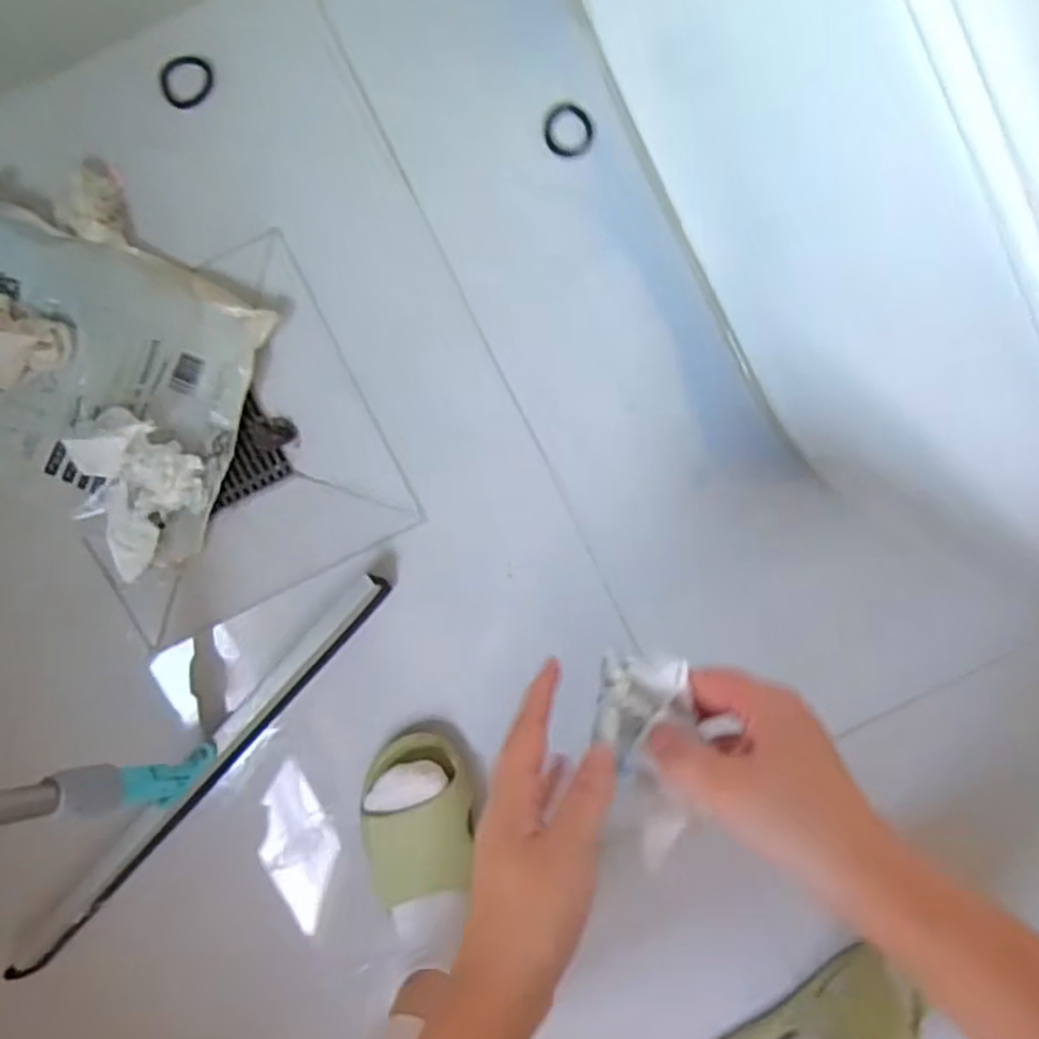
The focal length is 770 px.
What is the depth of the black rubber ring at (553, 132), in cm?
61.8
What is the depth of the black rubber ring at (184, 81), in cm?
60.2
